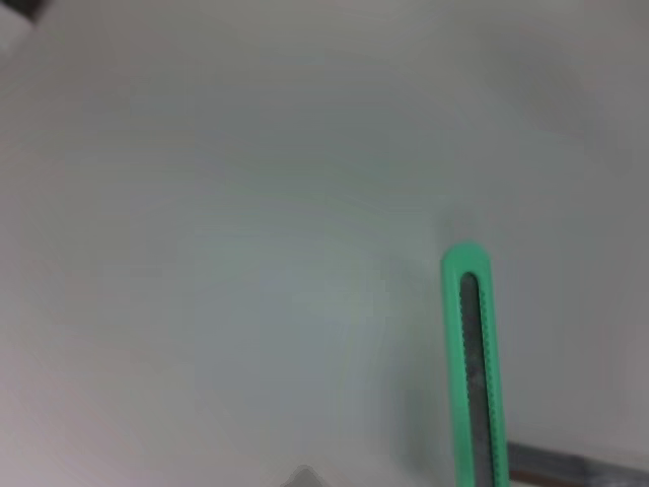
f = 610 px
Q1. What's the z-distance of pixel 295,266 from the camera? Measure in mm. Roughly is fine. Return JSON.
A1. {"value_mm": 219}

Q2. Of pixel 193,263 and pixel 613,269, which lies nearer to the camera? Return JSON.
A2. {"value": "pixel 193,263"}

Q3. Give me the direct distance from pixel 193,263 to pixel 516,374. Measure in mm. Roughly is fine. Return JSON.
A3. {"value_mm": 125}

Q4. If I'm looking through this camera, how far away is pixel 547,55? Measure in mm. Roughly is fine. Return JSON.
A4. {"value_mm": 259}

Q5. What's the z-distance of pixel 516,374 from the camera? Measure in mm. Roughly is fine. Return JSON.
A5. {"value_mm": 228}

